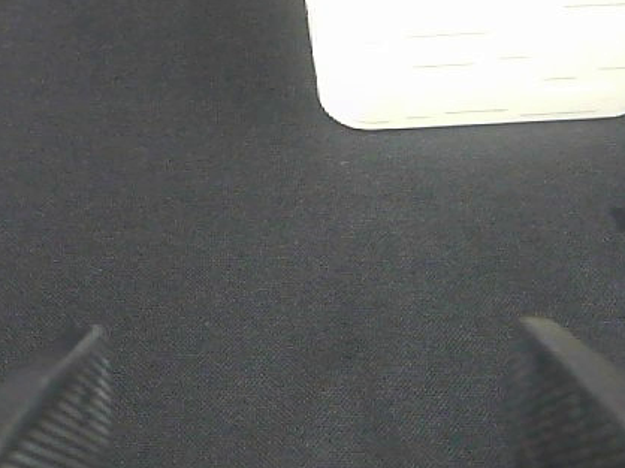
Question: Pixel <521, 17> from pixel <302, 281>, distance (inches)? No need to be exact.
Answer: 7 inches

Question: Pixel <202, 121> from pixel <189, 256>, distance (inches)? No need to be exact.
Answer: 4 inches

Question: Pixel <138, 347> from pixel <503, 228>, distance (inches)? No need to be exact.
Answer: 8 inches

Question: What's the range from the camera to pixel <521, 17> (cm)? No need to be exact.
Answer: 40 centimeters

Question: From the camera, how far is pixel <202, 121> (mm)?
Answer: 482 millimeters

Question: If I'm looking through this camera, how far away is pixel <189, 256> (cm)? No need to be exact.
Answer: 42 centimeters

